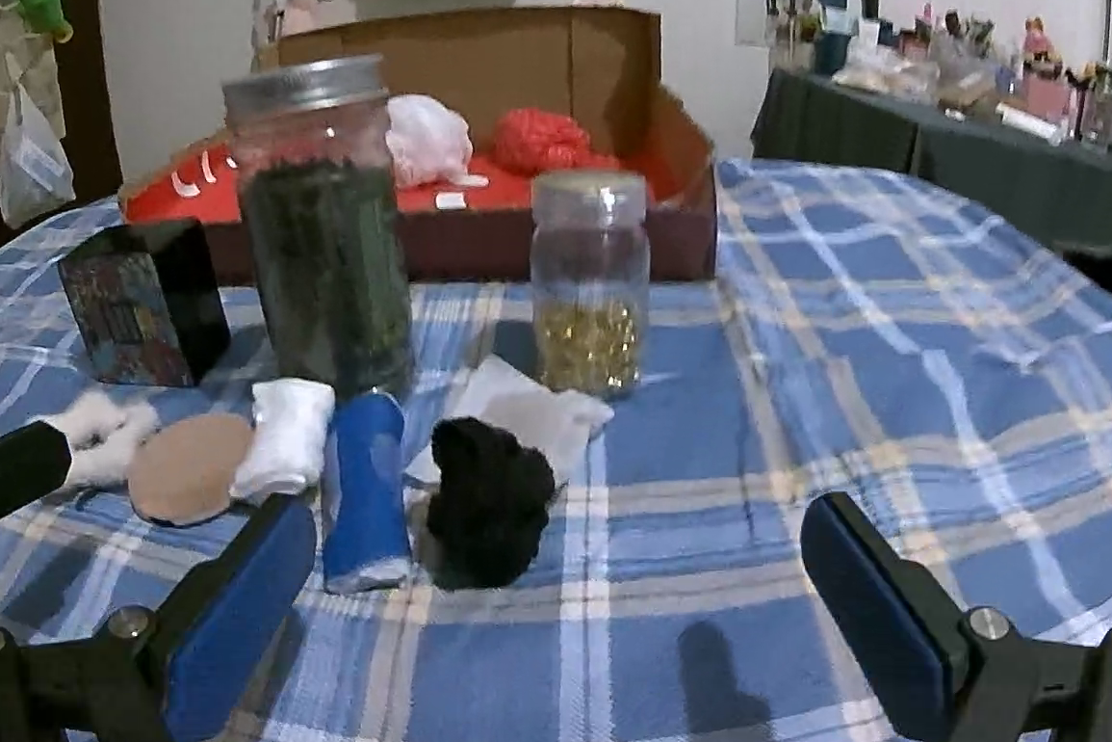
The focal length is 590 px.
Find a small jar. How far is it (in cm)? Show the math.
Pixel: (589, 262)
Endpoints: (531, 283), (648, 283)
Size in pixels = 648 - 531 = 117 px
Real size ≈ 4.2 cm
Depth = focal length * real size / size in pixels = 590 * 4.2 / 117 = 21.2 cm
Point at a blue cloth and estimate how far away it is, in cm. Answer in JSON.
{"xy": [659, 723], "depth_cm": 11.0}
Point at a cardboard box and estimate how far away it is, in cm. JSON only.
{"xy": [589, 66], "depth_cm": 48.4}
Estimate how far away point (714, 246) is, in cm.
29.5
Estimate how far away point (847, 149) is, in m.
0.916
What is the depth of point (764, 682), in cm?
11.7
